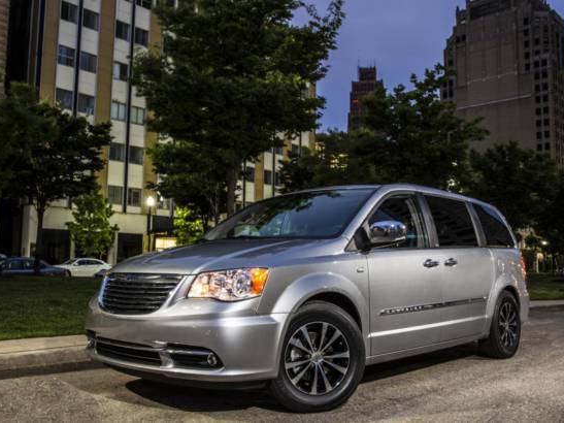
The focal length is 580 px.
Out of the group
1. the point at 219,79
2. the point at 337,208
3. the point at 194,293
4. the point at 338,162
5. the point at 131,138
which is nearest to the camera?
the point at 194,293

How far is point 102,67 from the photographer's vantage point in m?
47.7

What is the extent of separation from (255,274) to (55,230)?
4281cm

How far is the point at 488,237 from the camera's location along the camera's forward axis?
6747mm

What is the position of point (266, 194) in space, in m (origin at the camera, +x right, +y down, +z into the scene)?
(-1.62, -1.78, 61.04)

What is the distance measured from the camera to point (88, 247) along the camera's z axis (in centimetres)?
4150

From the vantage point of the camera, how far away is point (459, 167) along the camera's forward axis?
869 inches

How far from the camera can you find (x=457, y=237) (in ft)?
20.1

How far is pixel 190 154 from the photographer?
18654mm

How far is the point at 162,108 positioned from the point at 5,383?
11.6 m

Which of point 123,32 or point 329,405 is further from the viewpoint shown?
point 123,32

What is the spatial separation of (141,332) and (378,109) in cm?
1987

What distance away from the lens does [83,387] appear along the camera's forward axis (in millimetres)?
5235

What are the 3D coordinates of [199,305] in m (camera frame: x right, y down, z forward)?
(-0.57, 0.65, 4.01)

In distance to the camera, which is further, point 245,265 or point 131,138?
point 131,138

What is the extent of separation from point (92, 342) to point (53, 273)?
2746 centimetres

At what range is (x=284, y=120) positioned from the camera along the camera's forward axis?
53.2ft

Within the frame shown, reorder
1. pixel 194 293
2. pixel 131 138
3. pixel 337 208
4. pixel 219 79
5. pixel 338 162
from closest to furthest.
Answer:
pixel 194 293 → pixel 337 208 → pixel 219 79 → pixel 338 162 → pixel 131 138

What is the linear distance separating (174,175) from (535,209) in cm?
2034

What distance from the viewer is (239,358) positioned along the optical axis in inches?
156

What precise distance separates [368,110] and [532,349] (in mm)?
16889

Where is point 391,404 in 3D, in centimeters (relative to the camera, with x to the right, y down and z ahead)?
(85, 151, 455)

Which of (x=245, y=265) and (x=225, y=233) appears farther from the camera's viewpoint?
(x=225, y=233)
